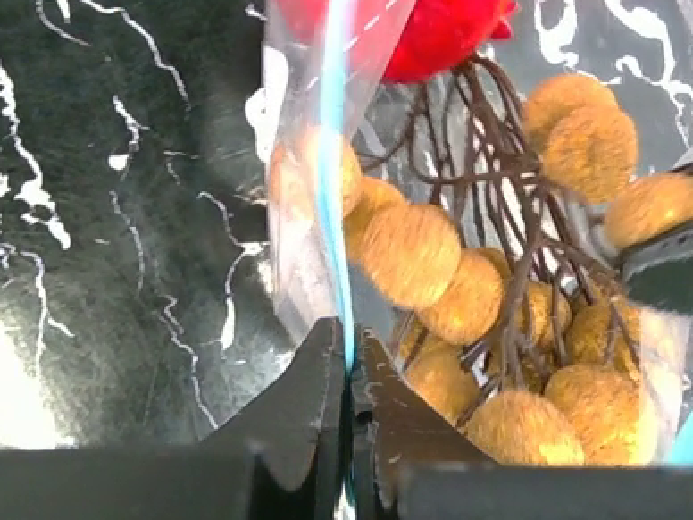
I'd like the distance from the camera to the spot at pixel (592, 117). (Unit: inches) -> 6.1 inches.
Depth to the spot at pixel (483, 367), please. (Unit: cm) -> 16.6 centimetres.
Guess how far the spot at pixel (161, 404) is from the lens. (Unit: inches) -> 10.3 inches.
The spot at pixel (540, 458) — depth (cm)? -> 13.6 centimetres.
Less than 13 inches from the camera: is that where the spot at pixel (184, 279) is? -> Yes.
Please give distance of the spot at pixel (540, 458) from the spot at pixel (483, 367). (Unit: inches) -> 1.3 inches.
